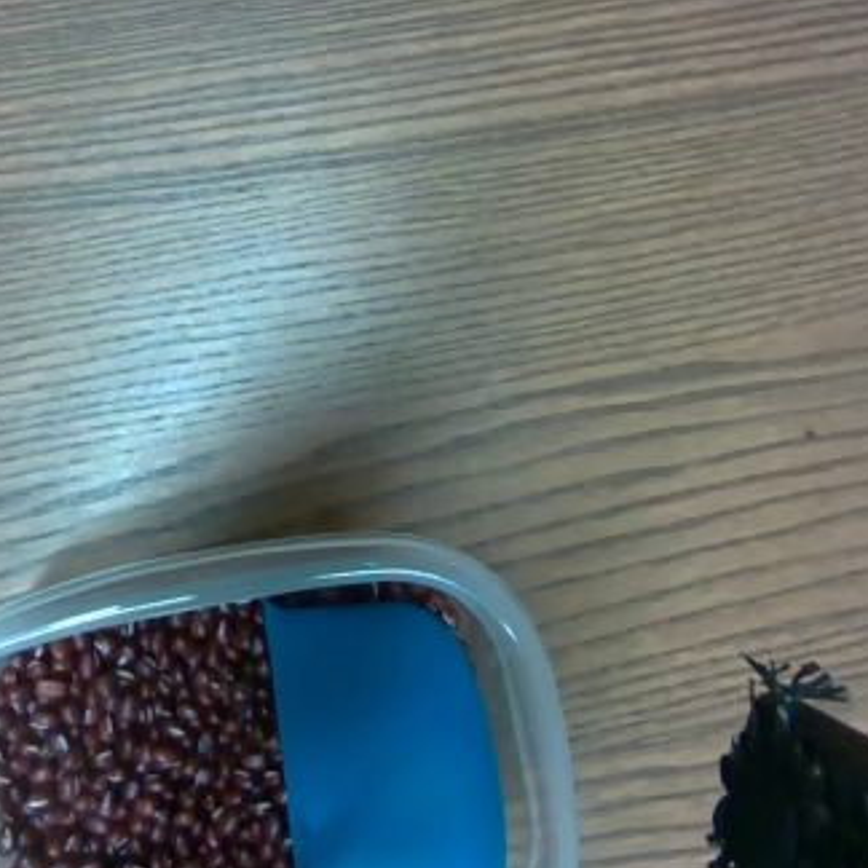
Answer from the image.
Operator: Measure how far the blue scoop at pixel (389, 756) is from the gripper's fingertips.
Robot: 107 mm.
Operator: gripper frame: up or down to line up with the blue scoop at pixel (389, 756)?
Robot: Down.
